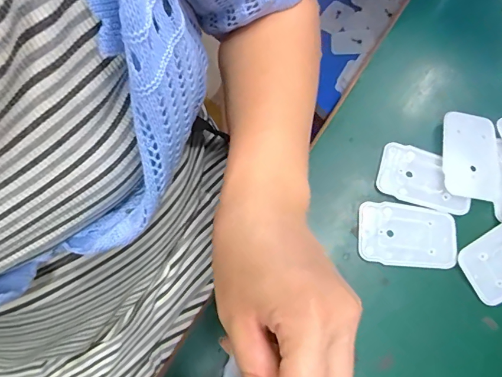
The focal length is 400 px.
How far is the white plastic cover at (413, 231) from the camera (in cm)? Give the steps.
Opposite edges: (358, 231), (456, 238)
Real size ≈ 7.1 cm
Size in pixels = sqrt((456 - 358)^2 + (238 - 231)^2) = 98 px
Depth = focal length * real size / size in pixels = 400 * 7.1 / 98 = 29.0 cm
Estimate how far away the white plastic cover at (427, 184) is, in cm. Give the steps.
Opposite edges: (377, 175), (471, 201)
Real size ≈ 7.3 cm
Size in pixels = sqrt((471 - 377)^2 + (201 - 175)^2) = 98 px
Depth = focal length * real size / size in pixels = 400 * 7.3 / 98 = 29.8 cm
